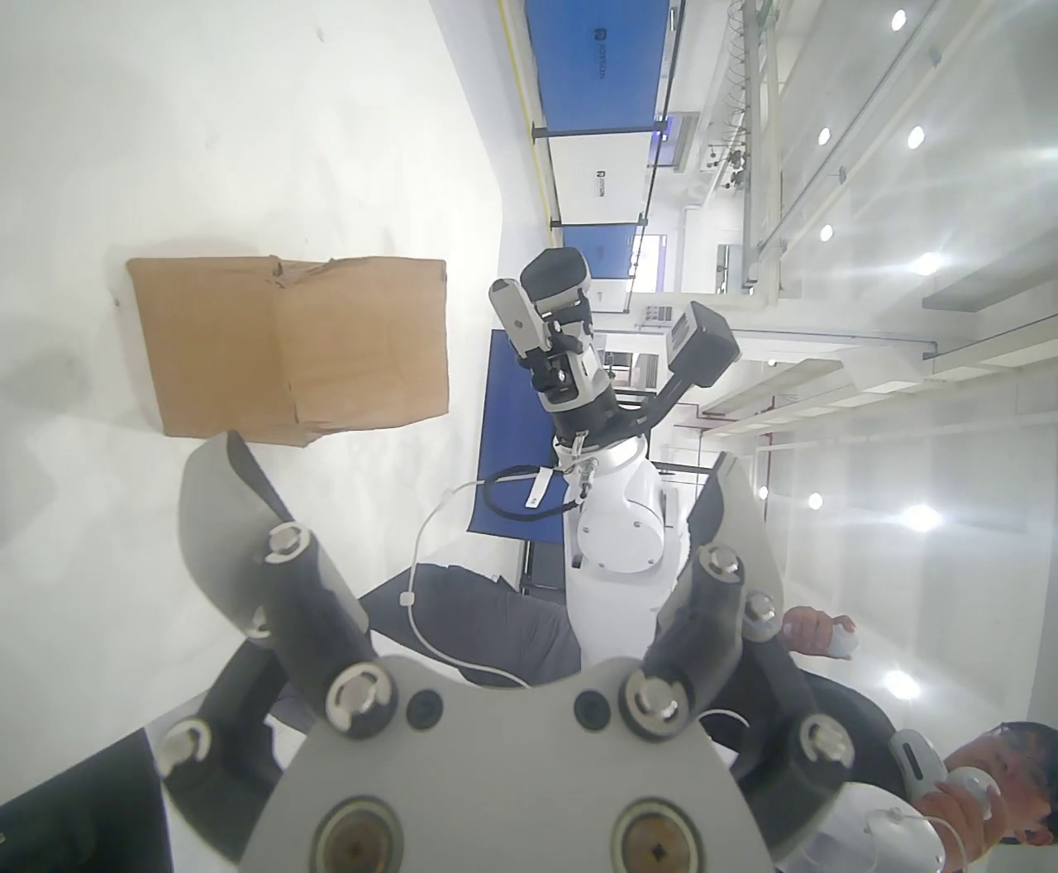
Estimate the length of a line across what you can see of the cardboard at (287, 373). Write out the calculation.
Actual size ≈ 7.6 cm
Edge pixels: (286, 261), (289, 444)
Size in the image = √((289 - 286)² + (444 - 261)²) = 183 px
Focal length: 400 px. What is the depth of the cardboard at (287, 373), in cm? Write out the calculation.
Depth = focal length · actual size / size in the image = 400 · 7.6 / 183 = 16.6 cm
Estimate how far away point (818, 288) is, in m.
5.31
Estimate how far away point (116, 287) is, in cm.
15.5
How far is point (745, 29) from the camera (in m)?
4.27
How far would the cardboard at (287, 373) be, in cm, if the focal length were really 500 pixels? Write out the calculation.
Depth = focal length · actual size / size in the image = 500 · 7.6 / 183 = 20.8 cm
